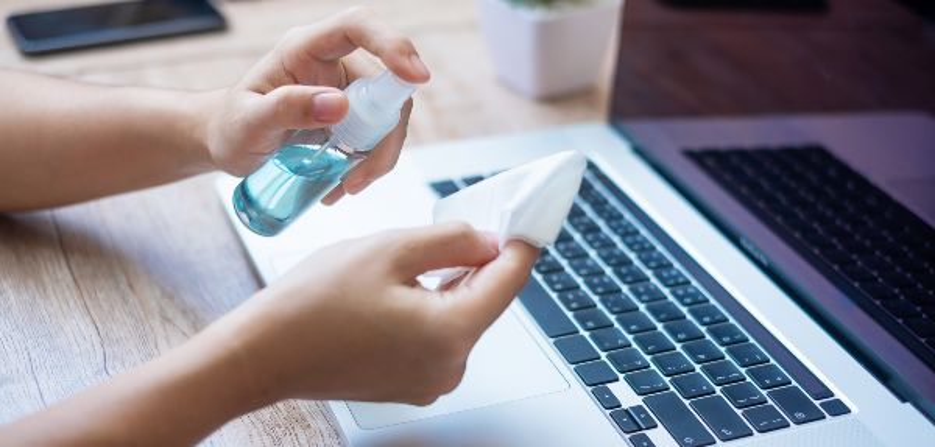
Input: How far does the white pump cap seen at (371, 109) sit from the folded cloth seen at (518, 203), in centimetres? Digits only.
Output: 9.8
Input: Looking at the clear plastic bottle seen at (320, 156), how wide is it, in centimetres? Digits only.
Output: 3.4
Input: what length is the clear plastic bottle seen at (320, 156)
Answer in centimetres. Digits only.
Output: 11.0
